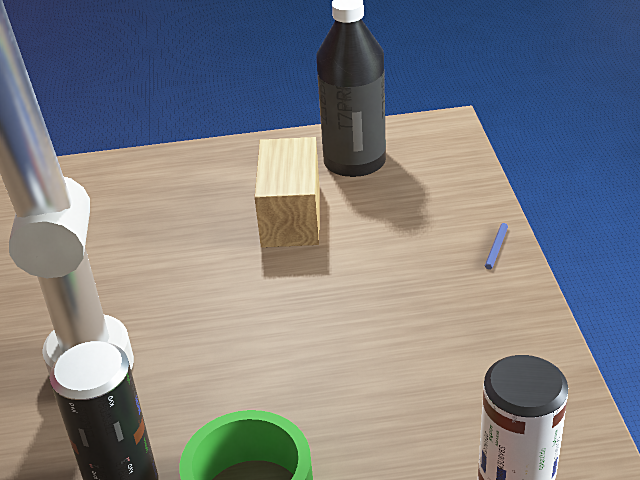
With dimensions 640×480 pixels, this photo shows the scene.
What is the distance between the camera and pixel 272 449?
2.478 ft

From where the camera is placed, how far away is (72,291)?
2.538 ft

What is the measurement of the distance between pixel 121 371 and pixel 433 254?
1.229ft

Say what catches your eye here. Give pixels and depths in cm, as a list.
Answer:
- can (102, 413): 66.5 cm
- bottle (351, 94): 98.6 cm

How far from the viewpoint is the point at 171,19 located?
8.991 feet

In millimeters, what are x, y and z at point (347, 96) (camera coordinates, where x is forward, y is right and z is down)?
(988, 27, -142)

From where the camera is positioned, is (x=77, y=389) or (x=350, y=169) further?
(x=350, y=169)

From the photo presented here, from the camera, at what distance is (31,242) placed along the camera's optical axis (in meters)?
0.728

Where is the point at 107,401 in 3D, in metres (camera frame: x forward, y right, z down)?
(0.661, -0.141, 0.107)

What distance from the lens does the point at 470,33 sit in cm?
257.7

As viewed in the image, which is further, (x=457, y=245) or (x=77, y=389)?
(x=457, y=245)

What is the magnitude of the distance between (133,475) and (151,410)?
105 millimetres

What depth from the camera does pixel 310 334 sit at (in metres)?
0.871

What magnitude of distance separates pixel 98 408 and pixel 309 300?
0.938 feet

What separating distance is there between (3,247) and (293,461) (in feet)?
1.369

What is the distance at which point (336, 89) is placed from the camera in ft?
3.237

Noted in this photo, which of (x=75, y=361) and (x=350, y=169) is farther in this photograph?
(x=350, y=169)

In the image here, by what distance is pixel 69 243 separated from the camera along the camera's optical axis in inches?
28.79
